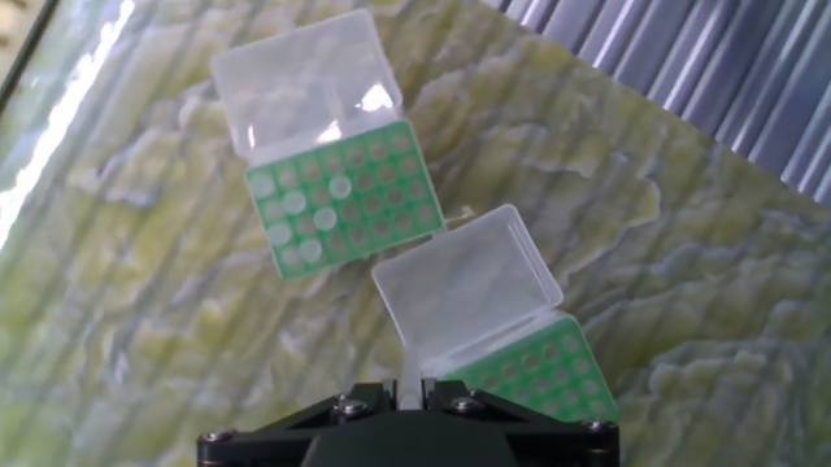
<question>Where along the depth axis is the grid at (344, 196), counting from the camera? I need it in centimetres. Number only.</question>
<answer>40.8</answer>
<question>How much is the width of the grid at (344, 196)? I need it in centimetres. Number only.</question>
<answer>8.3</answer>
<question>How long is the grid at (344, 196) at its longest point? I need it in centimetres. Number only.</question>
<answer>12.1</answer>
